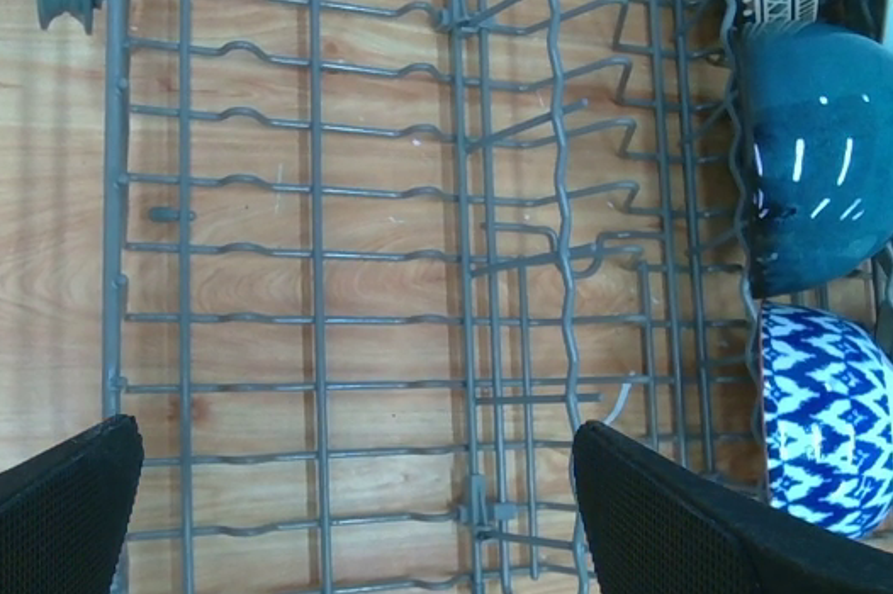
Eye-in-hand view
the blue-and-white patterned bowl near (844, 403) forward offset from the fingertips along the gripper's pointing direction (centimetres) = 8.5
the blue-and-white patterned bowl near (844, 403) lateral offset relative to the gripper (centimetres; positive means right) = +18.9
